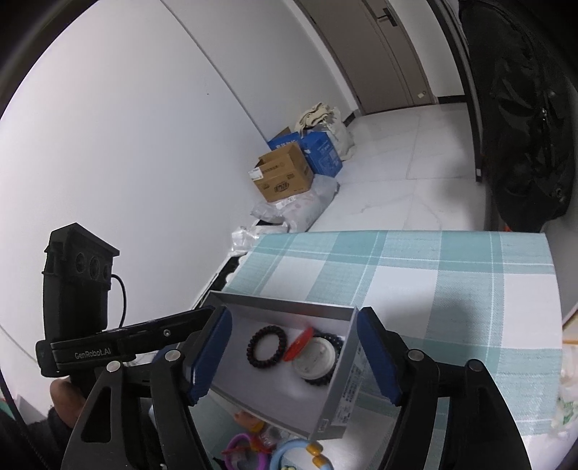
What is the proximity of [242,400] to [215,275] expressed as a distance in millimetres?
969

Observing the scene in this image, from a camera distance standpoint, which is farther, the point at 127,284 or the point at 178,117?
the point at 178,117

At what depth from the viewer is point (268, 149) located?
1.264m

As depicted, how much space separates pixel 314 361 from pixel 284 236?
0.224 meters

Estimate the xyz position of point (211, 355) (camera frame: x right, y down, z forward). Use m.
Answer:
(-0.033, 0.041, 0.077)

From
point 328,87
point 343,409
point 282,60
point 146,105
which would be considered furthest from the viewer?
point 328,87

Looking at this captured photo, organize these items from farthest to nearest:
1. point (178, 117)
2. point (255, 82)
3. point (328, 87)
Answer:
point (328, 87) → point (255, 82) → point (178, 117)

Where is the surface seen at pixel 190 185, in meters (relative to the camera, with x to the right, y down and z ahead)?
(-0.498, -0.312, 0.947)

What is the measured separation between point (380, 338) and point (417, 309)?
0.127 meters

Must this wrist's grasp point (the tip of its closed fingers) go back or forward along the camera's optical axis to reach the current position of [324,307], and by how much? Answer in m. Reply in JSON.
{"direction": "forward", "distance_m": 0.036}

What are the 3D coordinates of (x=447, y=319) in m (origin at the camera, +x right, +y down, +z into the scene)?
(0.134, 0.060, 0.156)

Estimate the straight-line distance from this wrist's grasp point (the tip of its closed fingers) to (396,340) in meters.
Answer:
0.064

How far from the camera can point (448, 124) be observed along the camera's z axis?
1.155 metres

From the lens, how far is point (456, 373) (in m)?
0.059

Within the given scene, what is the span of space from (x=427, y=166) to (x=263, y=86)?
1138 millimetres

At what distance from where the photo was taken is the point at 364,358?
0.535ft

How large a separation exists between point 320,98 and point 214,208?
1425mm

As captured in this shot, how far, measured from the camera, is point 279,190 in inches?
44.69

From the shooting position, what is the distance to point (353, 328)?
0.141m

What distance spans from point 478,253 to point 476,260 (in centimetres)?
1.0

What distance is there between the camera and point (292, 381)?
0.615 feet

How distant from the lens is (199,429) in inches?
7.19

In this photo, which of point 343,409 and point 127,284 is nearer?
point 343,409

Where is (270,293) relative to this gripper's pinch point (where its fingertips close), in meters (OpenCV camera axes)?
(-0.035, 0.020, 0.166)

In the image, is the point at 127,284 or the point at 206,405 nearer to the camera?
the point at 206,405

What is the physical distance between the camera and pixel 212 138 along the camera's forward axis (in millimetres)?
988

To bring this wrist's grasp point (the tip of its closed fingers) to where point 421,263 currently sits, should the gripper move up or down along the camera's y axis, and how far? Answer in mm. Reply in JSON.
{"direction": "up", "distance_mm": 23}
